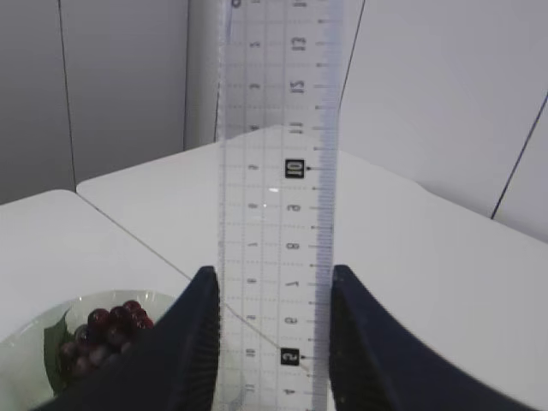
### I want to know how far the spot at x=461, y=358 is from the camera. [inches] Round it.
21 in

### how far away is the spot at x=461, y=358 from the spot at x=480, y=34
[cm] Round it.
60 cm

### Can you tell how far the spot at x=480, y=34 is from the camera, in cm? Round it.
81 cm

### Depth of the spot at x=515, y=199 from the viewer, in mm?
865 mm

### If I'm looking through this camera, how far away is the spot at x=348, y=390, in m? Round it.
0.09 m

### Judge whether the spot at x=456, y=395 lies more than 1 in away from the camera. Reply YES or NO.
YES

